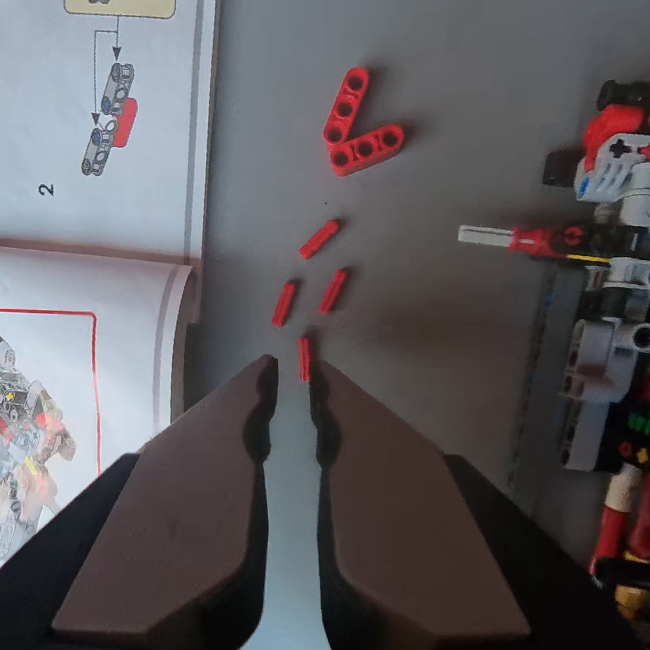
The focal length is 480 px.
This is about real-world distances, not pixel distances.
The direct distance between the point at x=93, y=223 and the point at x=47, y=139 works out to 0.032 metres.
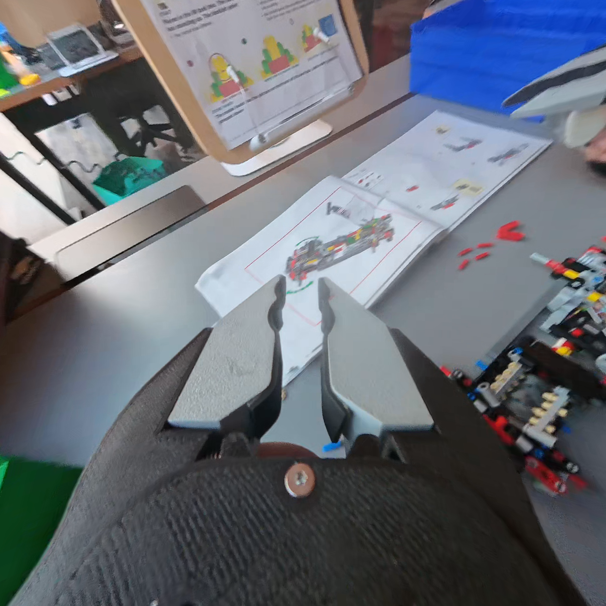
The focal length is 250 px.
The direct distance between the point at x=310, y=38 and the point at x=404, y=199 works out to 0.292 metres.
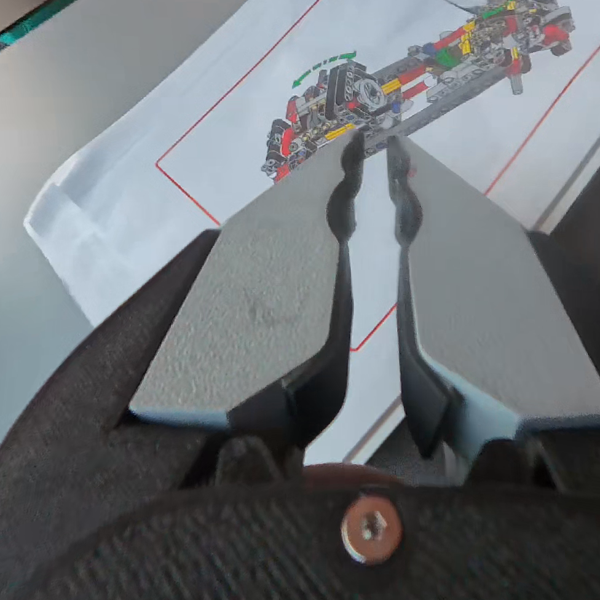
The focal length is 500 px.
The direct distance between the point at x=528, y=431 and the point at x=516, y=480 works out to 0.007 metres.
